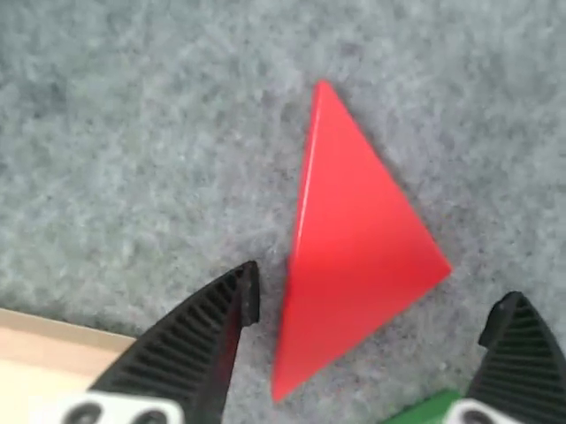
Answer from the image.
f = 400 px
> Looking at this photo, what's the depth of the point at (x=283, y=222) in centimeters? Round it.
Approximately 12 centimeters.
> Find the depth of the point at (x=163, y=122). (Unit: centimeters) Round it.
Approximately 11 centimeters.
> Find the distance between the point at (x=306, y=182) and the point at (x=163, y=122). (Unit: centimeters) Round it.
Approximately 4 centimeters.
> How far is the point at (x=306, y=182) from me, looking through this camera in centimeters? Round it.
Approximately 11 centimeters.
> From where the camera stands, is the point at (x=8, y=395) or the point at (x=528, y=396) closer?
The point at (x=528, y=396).
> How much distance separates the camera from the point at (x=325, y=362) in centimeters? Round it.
Approximately 12 centimeters.
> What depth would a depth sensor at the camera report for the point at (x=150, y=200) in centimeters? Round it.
Approximately 11 centimeters.
